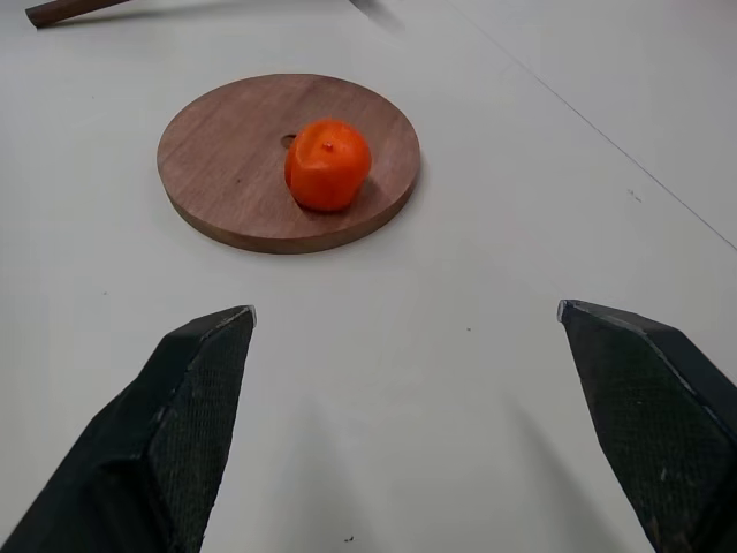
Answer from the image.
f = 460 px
Query: Need depth of the surface at (308, 164) from the camera.
Result: About 0.202 m
Query: What's the camera depth reading for the surface at (126, 235)?
Result: About 0.220 m
Query: Can you estimate how far the surface at (694, 377) is from the surface at (433, 363)?
Result: About 0.128 m
Query: Estimate, in the real 3D scene, the distance from the surface at (308, 164) to the surface at (219, 82).
Result: About 0.146 m
